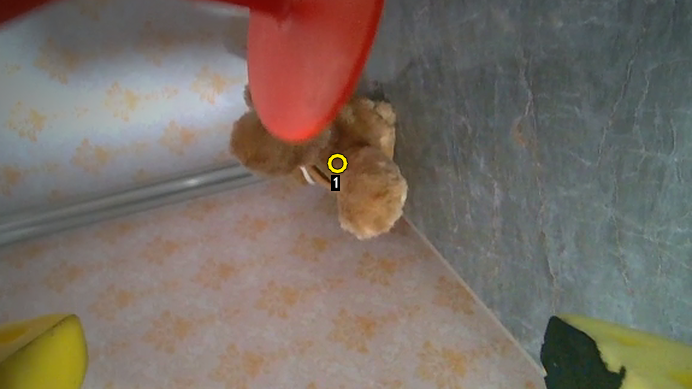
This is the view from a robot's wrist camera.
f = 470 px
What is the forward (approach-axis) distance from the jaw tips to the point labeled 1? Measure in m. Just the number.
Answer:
0.353
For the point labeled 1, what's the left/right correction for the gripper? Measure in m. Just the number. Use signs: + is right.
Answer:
+0.029
